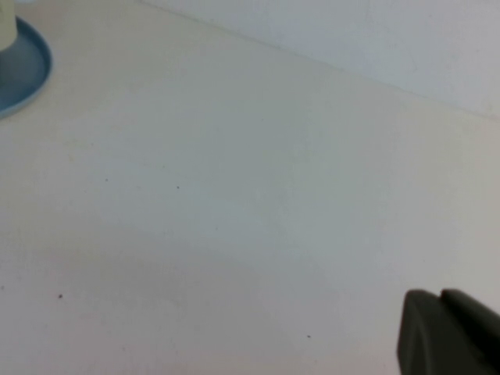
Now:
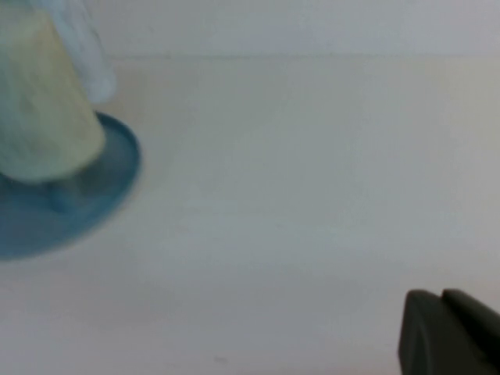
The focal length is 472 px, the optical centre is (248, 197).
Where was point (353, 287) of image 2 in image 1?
[220, 262]
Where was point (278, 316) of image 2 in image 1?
[136, 273]
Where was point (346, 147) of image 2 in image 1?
[249, 129]
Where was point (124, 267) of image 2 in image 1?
out of view
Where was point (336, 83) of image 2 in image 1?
[255, 67]
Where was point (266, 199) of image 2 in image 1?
[155, 154]
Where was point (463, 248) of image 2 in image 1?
[328, 252]
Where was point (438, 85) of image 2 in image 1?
[345, 101]
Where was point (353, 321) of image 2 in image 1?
[211, 295]
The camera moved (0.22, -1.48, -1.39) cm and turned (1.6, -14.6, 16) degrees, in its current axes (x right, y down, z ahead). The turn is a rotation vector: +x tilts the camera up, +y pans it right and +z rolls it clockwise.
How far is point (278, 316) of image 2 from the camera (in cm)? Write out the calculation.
Same point in image 1: (136, 273)
Lens distortion: small
Without the rotation = (136, 273) rotated by (-1.6, 14.6, -16) degrees = (283, 296)
Disparity in y = 296 - 316 = -20 px
Pixels from centre = 296 - 197 = 99 px
Depth = (focal length * move down - pixels from centre * move ahead) / disparity = (472 * (-1.48) - 99 * (-1.39)) / (-20) = (-698.56 - (-137.61)) / (-20) = -560.95 / (-20) = 28.0 cm
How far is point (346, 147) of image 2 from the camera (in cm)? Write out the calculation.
Same point in image 1: (249, 129)
Lens distortion: small
Without the rotation = (249, 129) rotated by (-1.6, 14.6, -16) degrees = (352, 126)
Disparity in y = 126 - 147 = -21 px
Pixels from centre = 126 - 197 = -71 px
Depth = (focal length * move down - pixels from centre * move ahead) / disparity = (472 * (-1.48) - (-71) * (-1.39)) / (-21) = (-698.56 - 98.69) / (-21) = -797.25 / (-21) = 38.0 cm
